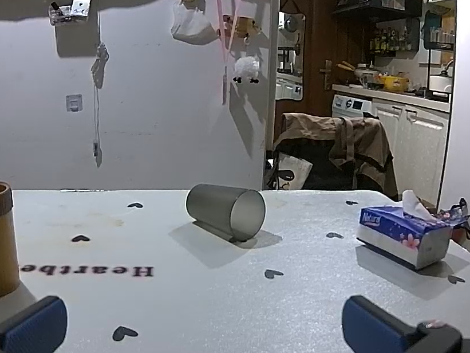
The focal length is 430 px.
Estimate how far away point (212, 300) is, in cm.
46.0
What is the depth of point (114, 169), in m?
1.425
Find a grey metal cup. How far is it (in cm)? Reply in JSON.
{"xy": [235, 211], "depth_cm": 60.0}
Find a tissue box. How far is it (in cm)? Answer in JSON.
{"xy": [416, 242], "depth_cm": 51.3}
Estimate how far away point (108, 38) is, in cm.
130.1
